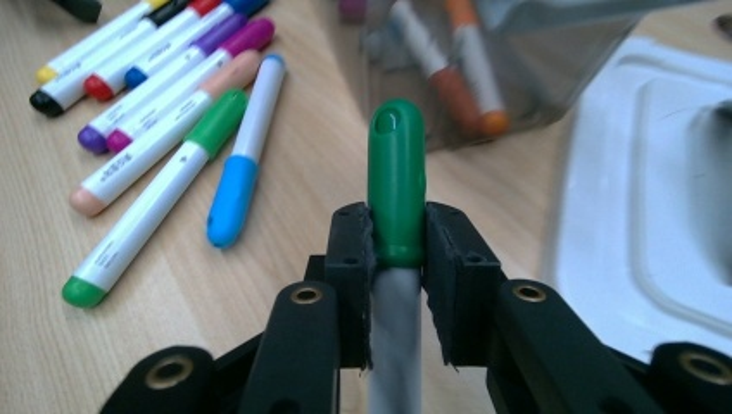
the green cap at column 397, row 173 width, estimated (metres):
0.016
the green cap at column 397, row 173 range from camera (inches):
4.0
